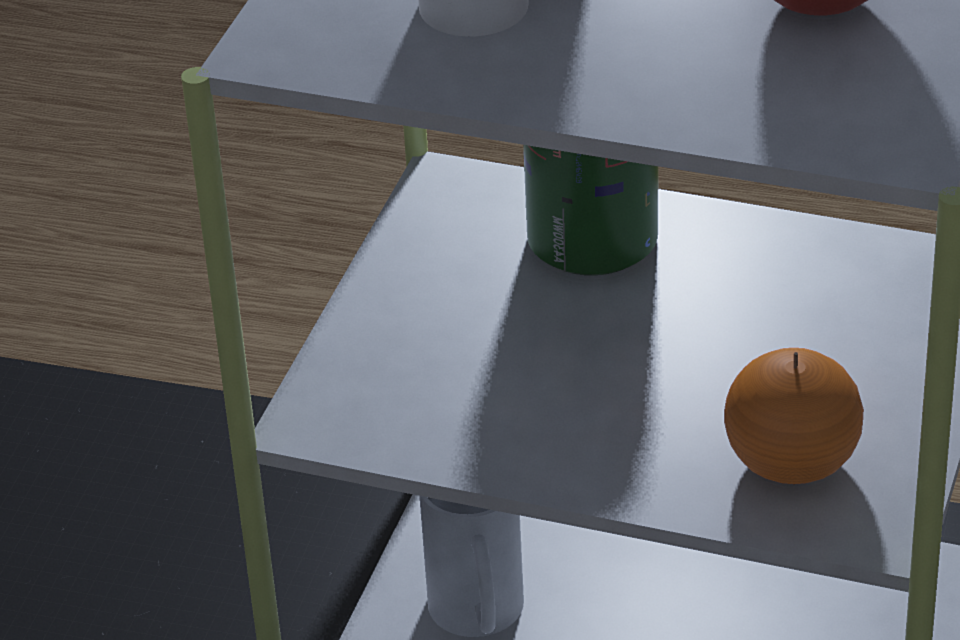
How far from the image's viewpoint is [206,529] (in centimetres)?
202.1

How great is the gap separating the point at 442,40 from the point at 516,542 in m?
0.476

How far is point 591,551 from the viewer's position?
1.971 meters

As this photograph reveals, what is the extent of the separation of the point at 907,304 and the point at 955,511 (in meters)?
0.304

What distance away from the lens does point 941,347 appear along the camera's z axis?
1.443 m

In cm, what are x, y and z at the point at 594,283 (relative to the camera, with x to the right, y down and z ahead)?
(7.2, -2.3, 177.5)

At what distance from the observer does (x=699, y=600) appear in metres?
1.930

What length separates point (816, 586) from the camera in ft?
6.350

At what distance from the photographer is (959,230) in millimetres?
1395

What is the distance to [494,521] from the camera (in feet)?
6.069

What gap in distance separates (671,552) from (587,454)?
33.3 centimetres

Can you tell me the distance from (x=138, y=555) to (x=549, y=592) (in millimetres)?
298

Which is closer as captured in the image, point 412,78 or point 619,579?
point 412,78

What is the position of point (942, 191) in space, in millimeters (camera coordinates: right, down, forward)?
(229, -64, 1394)

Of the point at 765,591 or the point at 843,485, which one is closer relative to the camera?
the point at 843,485

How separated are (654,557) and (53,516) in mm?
437

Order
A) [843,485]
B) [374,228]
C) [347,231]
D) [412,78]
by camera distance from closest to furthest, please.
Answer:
[412,78] < [843,485] < [374,228] < [347,231]

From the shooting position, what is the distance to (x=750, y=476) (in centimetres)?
163.2

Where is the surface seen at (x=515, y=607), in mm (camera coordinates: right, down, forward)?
(24, 195, 1915)

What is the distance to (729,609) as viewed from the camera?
192.2cm

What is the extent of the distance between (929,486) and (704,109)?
23.9cm

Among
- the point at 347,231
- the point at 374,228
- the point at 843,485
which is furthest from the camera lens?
the point at 347,231
